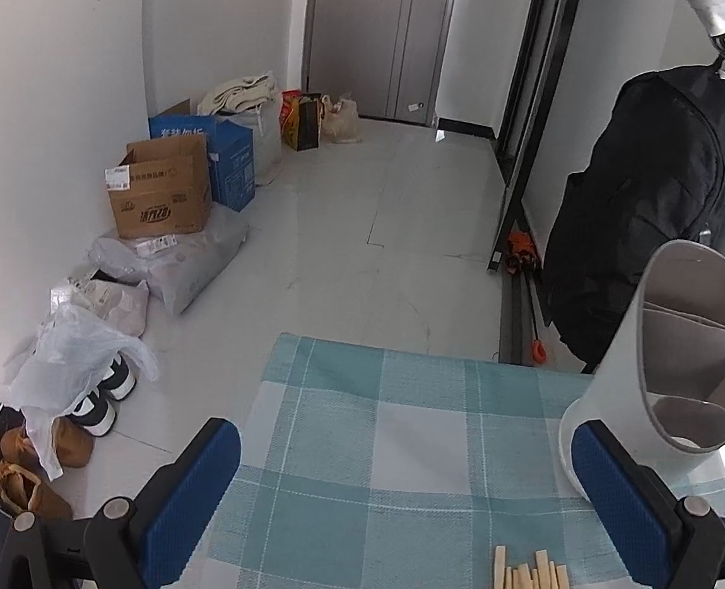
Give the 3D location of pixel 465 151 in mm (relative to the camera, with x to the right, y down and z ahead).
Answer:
(553, -796, 1988)

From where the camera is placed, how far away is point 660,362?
0.650ft

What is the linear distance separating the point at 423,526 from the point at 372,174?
5.114 feet

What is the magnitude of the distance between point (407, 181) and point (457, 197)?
0.229 meters

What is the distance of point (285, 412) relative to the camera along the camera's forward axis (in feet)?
0.926

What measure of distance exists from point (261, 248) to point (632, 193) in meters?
1.006

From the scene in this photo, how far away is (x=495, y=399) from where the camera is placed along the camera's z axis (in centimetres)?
30.4

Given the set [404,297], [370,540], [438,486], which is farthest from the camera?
[404,297]

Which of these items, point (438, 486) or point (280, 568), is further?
point (438, 486)

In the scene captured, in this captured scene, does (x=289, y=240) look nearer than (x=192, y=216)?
No

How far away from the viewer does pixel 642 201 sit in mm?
371

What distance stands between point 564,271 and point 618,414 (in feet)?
1.406

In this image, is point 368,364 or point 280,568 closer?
point 280,568

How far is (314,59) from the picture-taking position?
2145 millimetres

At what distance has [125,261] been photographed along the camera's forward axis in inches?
35.41

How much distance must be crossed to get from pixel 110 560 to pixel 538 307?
1.096 metres

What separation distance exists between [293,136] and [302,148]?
0.076 m

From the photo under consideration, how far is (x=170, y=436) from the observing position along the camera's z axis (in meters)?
0.682

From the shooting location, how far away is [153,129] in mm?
1036

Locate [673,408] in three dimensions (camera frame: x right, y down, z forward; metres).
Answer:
(0.183, 0.066, 0.169)

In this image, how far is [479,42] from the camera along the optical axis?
1.874 metres

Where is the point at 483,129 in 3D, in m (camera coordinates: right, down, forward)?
(0.729, -1.043, 2.201)

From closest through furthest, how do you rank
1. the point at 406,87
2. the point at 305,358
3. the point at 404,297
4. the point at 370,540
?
the point at 370,540 < the point at 305,358 < the point at 404,297 < the point at 406,87
